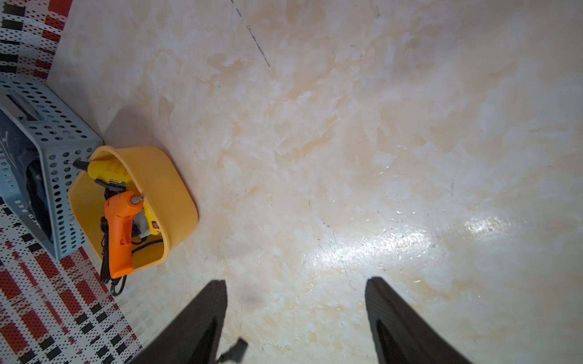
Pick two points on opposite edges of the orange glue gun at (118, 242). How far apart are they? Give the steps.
Real size ≈ 12.3 cm
Edge pixels: (113, 278), (126, 191)
Size in pixels = √((126 - 113)² + (278 - 191)²) = 88 px
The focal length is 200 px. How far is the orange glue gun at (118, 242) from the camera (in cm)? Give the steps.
Distance = focal length · real size / size in pixels = 200 · 12.3 / 88 = 28.0 cm
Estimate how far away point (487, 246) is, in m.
0.176
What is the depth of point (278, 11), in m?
0.192
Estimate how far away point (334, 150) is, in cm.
20.8
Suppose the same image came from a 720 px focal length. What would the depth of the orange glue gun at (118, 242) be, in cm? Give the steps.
Distance = focal length · real size / size in pixels = 720 · 12.3 / 88 = 100.6 cm
